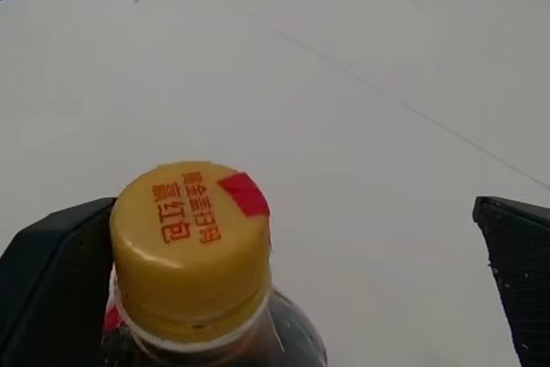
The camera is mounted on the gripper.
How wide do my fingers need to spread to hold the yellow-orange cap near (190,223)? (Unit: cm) Around 2.6 cm.
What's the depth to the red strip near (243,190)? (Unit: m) Around 0.094 m.
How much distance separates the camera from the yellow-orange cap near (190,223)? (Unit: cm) Around 9.1 cm.
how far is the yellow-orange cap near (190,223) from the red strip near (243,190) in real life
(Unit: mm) Around 11 mm.
